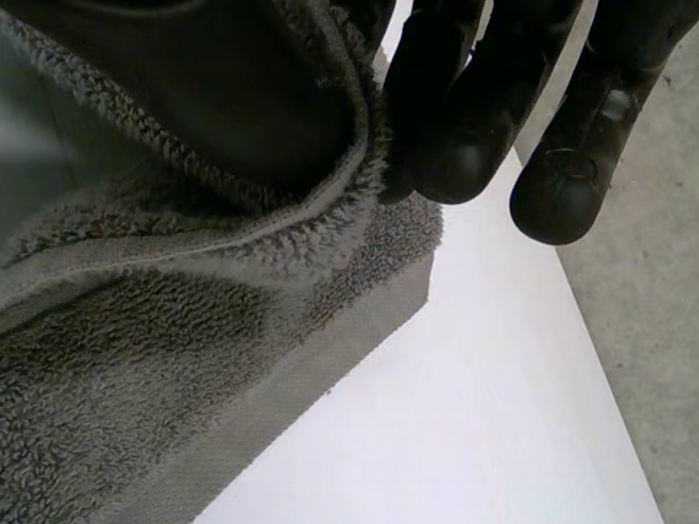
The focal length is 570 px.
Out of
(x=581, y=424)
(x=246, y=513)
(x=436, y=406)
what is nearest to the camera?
(x=246, y=513)

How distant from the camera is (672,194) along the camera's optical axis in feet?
1.839

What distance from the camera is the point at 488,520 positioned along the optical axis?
0.971ft

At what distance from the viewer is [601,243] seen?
23.75 inches

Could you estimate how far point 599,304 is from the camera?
613mm

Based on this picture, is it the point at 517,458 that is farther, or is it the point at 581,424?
the point at 581,424

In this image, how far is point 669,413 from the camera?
58.9 cm

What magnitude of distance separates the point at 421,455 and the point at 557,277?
0.388 meters

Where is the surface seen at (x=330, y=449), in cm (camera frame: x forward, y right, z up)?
(22.1, -0.7, -7.2)

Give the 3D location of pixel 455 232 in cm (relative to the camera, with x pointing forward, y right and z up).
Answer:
(40.3, 7.5, 2.1)

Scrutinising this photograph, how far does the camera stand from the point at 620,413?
0.612m

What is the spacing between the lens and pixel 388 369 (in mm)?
271

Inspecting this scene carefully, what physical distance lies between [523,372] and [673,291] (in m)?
0.268

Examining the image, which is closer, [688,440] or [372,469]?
[372,469]

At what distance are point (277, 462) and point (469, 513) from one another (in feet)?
0.433

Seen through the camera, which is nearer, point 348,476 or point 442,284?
point 348,476

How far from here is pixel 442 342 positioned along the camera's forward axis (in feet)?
1.066

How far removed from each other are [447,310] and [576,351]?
0.272m

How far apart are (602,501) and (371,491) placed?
0.316m

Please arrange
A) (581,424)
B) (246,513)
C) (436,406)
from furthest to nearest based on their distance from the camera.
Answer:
1. (581,424)
2. (436,406)
3. (246,513)

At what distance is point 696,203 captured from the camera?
1.803 ft

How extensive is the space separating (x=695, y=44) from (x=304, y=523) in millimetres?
571

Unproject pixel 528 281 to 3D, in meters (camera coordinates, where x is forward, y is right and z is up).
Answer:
(0.504, 0.160, -0.017)
